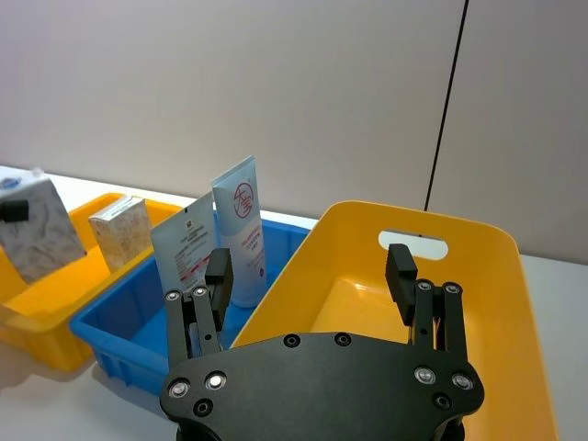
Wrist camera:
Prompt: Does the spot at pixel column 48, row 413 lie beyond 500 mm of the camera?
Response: no

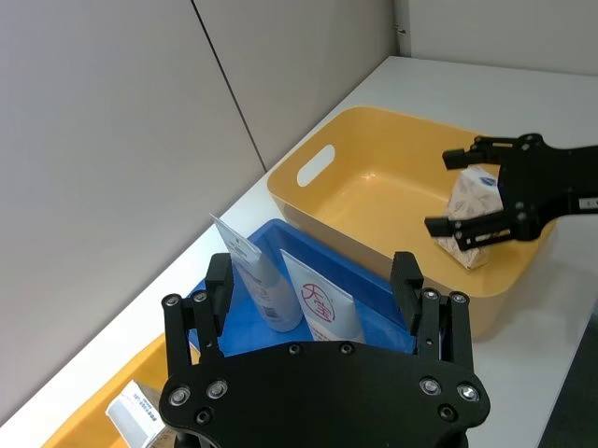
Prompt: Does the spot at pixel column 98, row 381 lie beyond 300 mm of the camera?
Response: yes

